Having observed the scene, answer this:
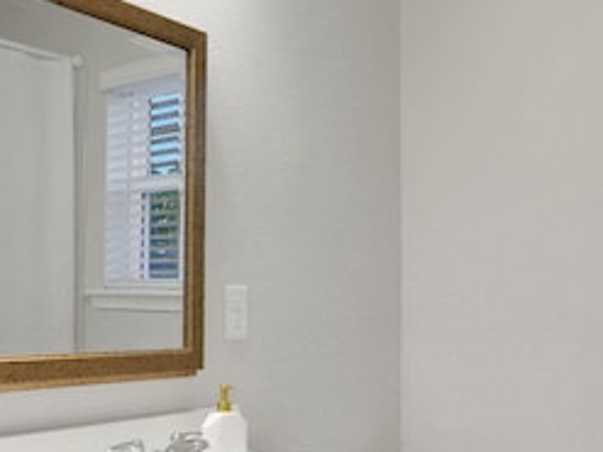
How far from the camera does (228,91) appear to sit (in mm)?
1854

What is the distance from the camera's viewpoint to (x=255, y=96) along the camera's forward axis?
1.93 metres

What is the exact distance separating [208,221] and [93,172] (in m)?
0.31

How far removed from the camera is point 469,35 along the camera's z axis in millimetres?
2358

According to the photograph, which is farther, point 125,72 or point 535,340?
point 535,340

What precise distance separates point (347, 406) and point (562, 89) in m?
1.01

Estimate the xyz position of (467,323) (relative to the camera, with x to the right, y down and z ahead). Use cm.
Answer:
(47, 28, 228)

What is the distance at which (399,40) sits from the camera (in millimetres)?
2485

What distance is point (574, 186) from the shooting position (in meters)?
2.14

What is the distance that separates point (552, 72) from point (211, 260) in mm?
1077

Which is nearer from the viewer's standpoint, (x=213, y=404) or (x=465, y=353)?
(x=213, y=404)

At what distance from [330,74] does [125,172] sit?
78 centimetres

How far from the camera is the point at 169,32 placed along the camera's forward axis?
169 centimetres

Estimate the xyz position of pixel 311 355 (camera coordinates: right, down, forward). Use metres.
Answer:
(0.02, 0.34, 2.03)

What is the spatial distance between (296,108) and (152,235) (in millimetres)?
601

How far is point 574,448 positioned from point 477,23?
3.93 feet

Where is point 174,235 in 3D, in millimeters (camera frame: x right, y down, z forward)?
(-268, 24, 1674)

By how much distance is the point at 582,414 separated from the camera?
6.80ft

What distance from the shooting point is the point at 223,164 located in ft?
5.98

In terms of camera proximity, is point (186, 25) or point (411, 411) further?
point (411, 411)

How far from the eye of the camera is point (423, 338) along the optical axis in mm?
2354
